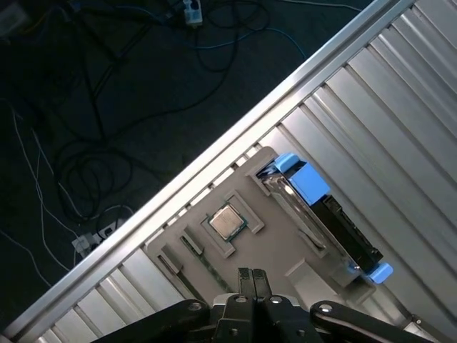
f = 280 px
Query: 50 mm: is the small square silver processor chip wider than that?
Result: No
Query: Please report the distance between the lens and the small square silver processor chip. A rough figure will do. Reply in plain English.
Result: About 350 mm.
